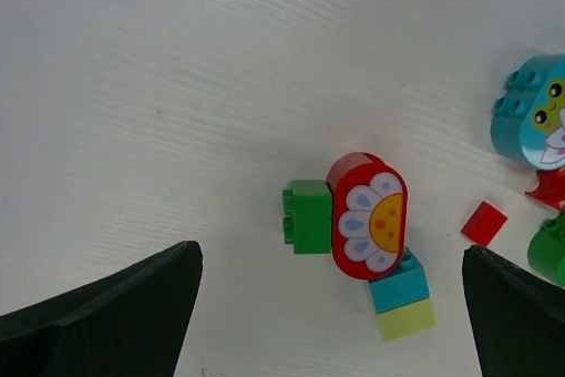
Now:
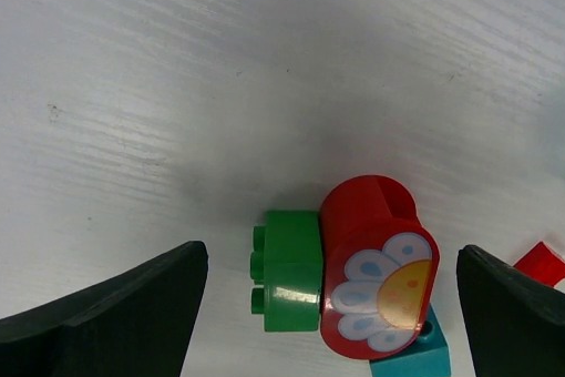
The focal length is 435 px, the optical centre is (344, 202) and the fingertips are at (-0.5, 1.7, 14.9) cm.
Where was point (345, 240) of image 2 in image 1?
[344, 180]
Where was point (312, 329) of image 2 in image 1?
[327, 252]
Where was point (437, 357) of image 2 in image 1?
[416, 277]
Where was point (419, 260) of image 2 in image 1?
[394, 193]
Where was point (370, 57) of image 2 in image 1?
[352, 74]
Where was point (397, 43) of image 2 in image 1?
[367, 65]
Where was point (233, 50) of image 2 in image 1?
[268, 72]
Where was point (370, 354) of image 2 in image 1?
[368, 274]
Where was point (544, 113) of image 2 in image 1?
[466, 106]
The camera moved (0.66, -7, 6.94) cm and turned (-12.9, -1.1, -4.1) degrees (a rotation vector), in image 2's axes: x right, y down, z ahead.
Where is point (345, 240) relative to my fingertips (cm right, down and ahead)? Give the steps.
Same point in image 1: (344, 180)
Lens distortion: small
Corrected for the turn = (344, 180) rotated by (12.9, 1.1, 4.1) degrees = (358, 79)
Shift in y = 79 - 240 = -161 px
Pixels from centre = 79 - 202 = -123 px
Depth = (focal length × move down - pixels from centre × move ahead) / shift = (435 × (-7) - (-123) × 6.94) / (-161) = (-3045 - (-853.62)) / (-161) = -2191.38 / (-161) = 13.6 cm
Right of the camera = (x - centre x) × depth / focal length = (345 - 344) × 13.6 / 435 = 0.0 cm
Down from the camera = (y - centre y) × depth / focal length = (240 - 202) × 13.6 / 435 = 1.2 cm
From the fingertips = (right, down, depth) - fingertips = (0.0, 1.2, 13.6) - (-0.5, 1.7, 14.9) = (0.5, -0.5, -1.3) cm
Between the fingers? maybe
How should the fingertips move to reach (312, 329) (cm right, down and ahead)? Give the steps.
Same point in image 1: (327, 252)
Lens distortion: small
Corrected for the turn = (327, 252) rotated by (12.9, 1.1, 4.1) degrees = (335, 153)
Shift in y = 153 - 329 = -176 px
Pixels from centre = 153 - 202 = -49 px
Depth = (focal length × move down - pixels from centre × move ahead) / shift = (435 × (-7) - (-49) × 6.94) / (-176) = (-3045 - (-340.06)) / (-176) = -2704.94 / (-176) = 15.4 cm
Right of the camera = (x - centre x) × depth / focal length = (312 - 344) × 15.4 / 435 = -1.1 cm
Down from the camera = (y - centre y) × depth / focal length = (329 - 202) × 15.4 / 435 = 4.5 cm
From the fingertips = (right, down, depth) - fingertips = (-1.1, 4.5, 15.4) - (-0.5, 1.7, 14.9) = (-0.6, 2.8, 0.5) cm
Between the fingers? no
